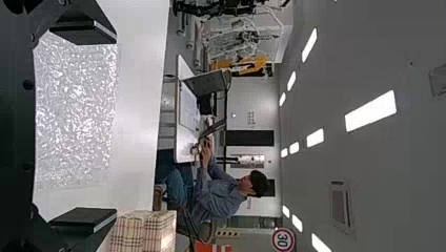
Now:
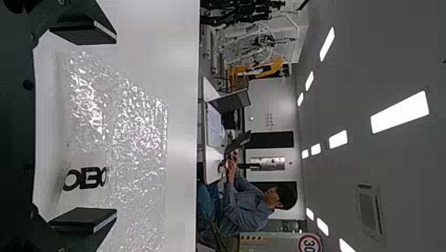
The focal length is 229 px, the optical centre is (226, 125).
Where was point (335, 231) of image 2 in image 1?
[308, 227]
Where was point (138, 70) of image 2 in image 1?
out of view
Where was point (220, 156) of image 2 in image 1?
[194, 139]
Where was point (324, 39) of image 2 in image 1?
[307, 39]
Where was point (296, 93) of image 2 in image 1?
[278, 93]
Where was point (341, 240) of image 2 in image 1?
[313, 235]
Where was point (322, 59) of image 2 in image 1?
[304, 59]
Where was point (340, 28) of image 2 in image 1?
[323, 30]
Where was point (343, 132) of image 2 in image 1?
[319, 131]
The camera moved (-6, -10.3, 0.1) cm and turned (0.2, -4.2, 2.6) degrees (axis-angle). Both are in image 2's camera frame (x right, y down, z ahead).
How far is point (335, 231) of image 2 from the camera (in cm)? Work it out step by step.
In image 1: (308, 227)
Lens distortion: small
Without the rotation = (308, 227) rotated by (-0.2, 4.2, -2.6) degrees = (332, 227)
Parallax in y = 227 - 231 = -4 px, too small to triangulate
Depth: about 513.0 cm
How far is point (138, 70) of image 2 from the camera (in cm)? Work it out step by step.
In image 1: out of view, so can't triangulate
Depth: about 37.7 cm
